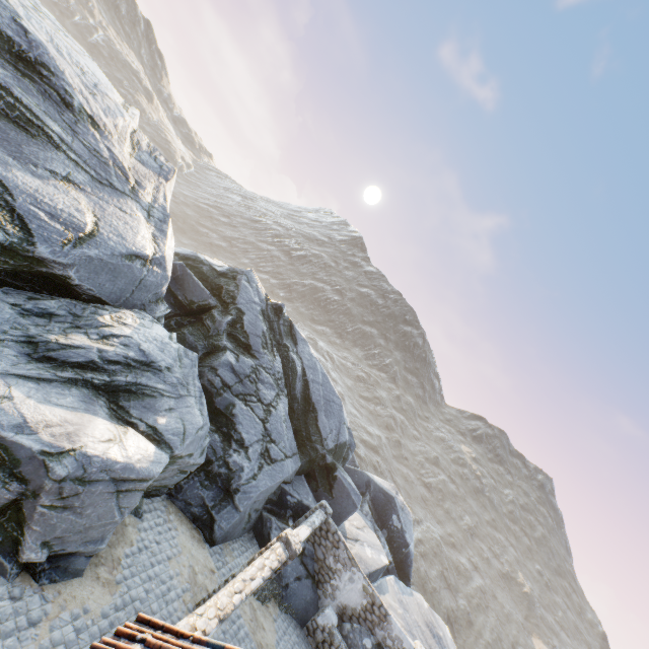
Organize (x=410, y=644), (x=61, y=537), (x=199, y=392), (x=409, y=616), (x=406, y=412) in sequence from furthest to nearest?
1. (x=406, y=412)
2. (x=409, y=616)
3. (x=410, y=644)
4. (x=199, y=392)
5. (x=61, y=537)

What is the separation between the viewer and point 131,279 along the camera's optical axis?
418 inches

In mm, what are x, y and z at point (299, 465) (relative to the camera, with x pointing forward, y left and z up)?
(15172, 1162, -6614)

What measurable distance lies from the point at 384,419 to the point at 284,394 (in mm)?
51135

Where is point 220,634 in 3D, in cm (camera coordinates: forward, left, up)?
(931, 298, -889)

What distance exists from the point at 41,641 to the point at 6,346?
5.77 metres

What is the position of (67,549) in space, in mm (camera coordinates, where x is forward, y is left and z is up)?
(6703, 5310, -4640)

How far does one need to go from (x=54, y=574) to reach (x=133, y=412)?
345cm

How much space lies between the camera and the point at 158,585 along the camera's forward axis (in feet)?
28.3

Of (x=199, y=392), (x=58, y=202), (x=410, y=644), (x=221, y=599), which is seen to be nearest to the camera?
(x=221, y=599)

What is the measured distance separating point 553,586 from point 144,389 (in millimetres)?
97839

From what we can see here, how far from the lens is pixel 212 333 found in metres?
15.6

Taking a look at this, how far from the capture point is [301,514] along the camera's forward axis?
15664mm

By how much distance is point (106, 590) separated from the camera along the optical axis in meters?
7.40

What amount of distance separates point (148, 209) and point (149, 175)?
2.06 metres

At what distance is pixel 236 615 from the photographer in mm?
10359

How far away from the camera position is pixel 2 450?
5.82 meters

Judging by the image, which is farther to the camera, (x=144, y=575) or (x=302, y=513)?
(x=302, y=513)

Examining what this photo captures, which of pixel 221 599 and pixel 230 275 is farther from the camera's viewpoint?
pixel 230 275

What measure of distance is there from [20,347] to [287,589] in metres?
12.9

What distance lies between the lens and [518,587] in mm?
55250

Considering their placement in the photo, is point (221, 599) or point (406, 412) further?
point (406, 412)

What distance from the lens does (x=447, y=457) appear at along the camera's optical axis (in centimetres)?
7481
